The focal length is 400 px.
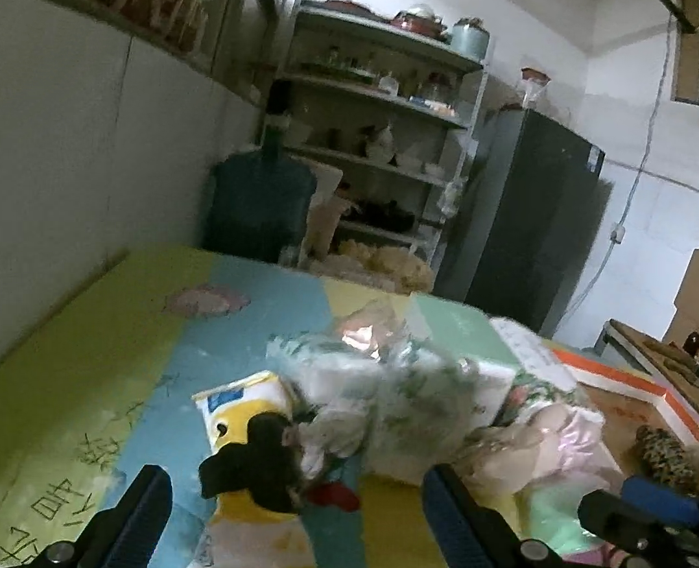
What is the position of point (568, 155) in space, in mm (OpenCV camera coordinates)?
(1146, -718, 1783)

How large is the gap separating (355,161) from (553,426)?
186.3cm

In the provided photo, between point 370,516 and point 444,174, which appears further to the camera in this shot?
point 444,174

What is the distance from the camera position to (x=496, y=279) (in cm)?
205.7

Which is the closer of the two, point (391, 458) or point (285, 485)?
point (285, 485)

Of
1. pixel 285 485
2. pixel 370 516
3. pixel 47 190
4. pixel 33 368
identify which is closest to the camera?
pixel 285 485

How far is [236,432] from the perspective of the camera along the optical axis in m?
0.165

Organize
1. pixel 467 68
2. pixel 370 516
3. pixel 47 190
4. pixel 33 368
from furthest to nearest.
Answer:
pixel 467 68, pixel 47 190, pixel 33 368, pixel 370 516

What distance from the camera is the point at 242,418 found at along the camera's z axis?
17.1 centimetres

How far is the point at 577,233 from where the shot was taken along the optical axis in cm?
200.6

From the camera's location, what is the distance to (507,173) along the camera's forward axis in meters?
1.847

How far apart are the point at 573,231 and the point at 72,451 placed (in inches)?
92.95

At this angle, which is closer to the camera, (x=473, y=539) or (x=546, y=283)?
(x=473, y=539)

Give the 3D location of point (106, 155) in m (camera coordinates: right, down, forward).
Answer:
(-0.237, -0.143, 0.336)

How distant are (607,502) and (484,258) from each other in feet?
6.467

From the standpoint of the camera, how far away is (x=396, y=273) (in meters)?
1.354

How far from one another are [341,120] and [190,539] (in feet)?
7.170

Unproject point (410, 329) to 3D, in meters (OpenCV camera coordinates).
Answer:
(0.045, 0.033, 0.289)

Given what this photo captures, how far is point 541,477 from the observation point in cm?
20.4

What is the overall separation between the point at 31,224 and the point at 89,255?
0.399ft

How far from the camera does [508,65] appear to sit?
2127 millimetres

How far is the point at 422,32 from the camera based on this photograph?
1773mm

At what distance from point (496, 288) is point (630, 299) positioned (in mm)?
770
